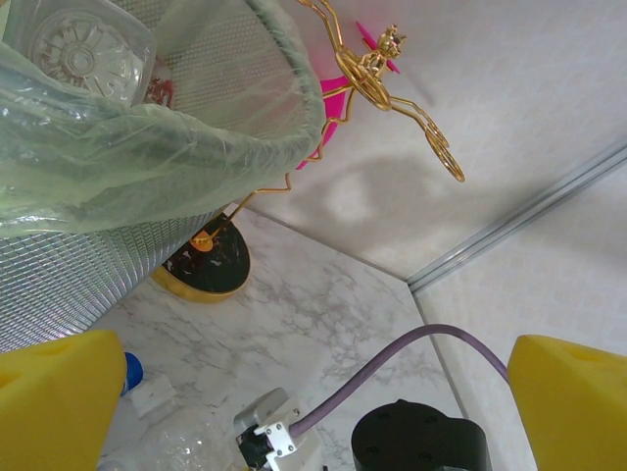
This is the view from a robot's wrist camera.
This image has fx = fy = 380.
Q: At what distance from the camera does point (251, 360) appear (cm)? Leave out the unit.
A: 44.6
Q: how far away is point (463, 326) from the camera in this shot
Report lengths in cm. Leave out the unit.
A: 84.4
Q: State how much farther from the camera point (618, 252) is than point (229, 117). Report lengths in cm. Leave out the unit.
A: 42.9
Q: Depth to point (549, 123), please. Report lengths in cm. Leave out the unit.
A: 62.9
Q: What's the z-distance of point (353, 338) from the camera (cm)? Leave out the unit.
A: 62.3
